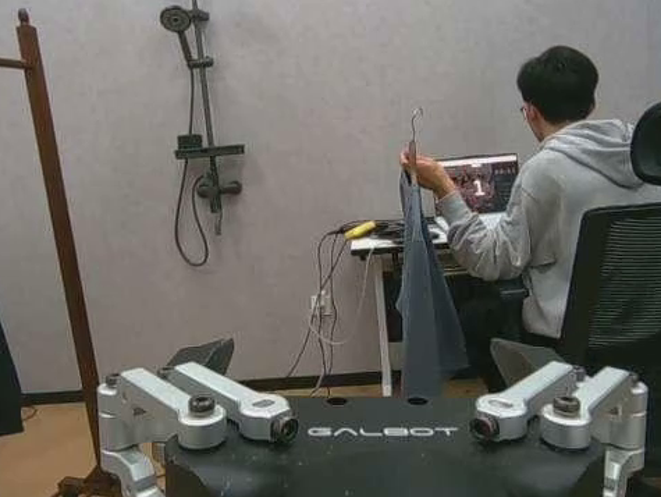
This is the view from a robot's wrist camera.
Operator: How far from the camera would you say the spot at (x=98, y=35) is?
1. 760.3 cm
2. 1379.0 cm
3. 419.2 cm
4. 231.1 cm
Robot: 4
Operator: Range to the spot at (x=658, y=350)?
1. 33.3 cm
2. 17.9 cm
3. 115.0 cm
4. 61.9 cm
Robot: 3
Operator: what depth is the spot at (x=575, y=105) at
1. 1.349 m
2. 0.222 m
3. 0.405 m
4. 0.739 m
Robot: 1
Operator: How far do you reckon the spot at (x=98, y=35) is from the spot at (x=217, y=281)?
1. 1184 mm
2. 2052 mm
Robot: 1
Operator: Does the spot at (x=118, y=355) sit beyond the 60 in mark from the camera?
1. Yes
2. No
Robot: 1
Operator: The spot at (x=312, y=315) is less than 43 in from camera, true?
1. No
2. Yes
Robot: 1
